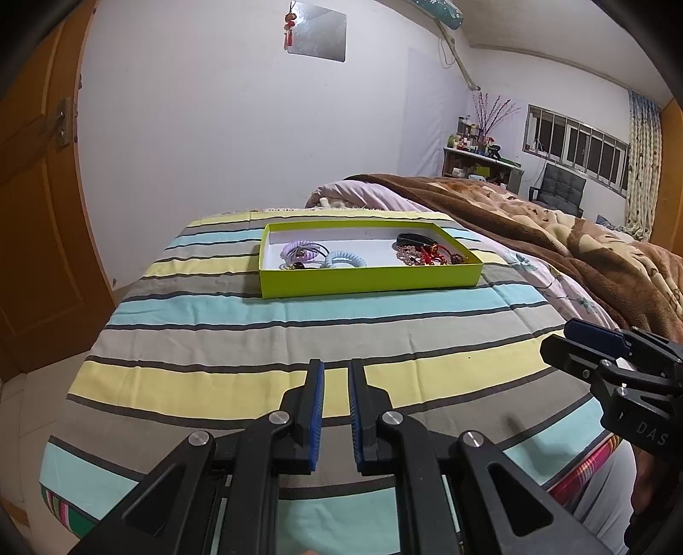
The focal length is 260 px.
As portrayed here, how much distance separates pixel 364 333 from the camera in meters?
0.243

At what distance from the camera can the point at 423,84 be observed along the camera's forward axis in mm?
1555

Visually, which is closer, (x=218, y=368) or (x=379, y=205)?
(x=218, y=368)

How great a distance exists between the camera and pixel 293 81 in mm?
1048

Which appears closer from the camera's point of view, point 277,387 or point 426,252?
point 277,387

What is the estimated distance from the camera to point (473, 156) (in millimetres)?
2027

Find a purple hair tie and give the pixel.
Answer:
(299, 252)

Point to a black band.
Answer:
(412, 238)

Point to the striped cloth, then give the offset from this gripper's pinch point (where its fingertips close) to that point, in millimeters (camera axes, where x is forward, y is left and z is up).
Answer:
[299, 342], offset (99, 34, -4)

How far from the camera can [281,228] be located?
387 mm

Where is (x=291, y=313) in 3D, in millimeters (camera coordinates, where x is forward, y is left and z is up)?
(260, 47, -16)

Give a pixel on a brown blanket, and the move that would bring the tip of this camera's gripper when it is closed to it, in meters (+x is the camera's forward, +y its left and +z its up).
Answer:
(534, 231), offset (0.519, -0.627, 0.249)

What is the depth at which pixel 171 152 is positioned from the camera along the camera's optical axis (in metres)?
0.903

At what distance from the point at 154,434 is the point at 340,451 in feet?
0.443

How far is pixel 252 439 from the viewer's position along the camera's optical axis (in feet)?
0.211

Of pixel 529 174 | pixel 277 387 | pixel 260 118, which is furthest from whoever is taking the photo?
pixel 529 174

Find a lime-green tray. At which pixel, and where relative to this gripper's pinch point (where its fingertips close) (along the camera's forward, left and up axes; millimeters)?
[367, 284], offset (159, -33, 50)

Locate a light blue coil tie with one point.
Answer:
(345,257)

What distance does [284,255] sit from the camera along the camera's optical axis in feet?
1.159

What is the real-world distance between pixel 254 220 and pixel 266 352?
0.348 m

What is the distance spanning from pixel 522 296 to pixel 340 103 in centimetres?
155.6

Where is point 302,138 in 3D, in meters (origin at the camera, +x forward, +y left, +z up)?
(1.290, 0.208, 0.906)

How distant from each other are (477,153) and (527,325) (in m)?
2.595
